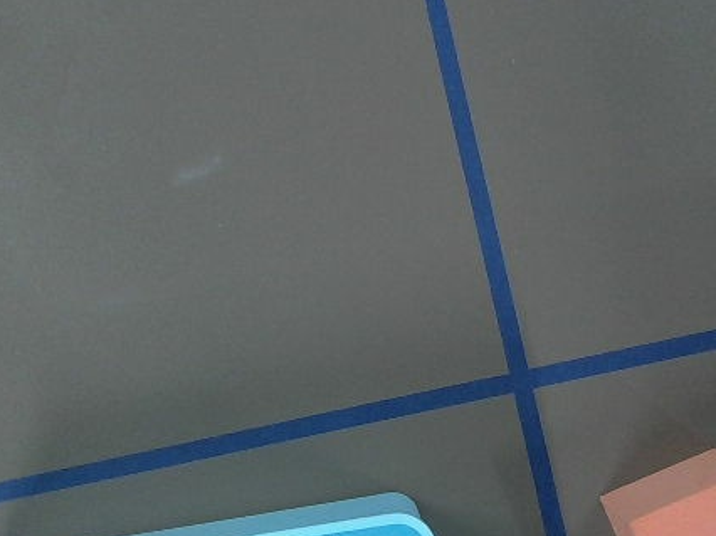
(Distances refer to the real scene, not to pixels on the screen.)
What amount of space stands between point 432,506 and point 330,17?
0.263m

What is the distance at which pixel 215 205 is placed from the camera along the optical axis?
1.372 ft

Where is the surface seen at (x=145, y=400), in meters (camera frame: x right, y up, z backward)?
(-0.111, -0.070, -0.412)

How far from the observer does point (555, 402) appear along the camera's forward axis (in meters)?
0.394

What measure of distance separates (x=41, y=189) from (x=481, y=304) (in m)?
0.243

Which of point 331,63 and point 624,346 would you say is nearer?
point 624,346

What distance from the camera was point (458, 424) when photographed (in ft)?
1.302

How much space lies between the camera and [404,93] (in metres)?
0.415

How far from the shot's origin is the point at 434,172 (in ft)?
1.345

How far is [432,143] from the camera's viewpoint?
1.350 feet

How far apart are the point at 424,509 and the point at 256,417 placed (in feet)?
0.324

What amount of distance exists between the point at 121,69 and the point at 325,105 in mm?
112

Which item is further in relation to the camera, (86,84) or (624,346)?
(86,84)

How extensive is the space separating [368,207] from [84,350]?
16.7 centimetres

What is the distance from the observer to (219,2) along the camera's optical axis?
0.429 m

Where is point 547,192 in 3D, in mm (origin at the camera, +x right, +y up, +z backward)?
(99, 39, -404)

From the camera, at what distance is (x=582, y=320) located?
1.300 ft

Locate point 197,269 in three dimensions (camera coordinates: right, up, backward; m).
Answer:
(-0.084, -0.001, -0.416)

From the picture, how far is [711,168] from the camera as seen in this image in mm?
398

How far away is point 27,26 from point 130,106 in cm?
7.4
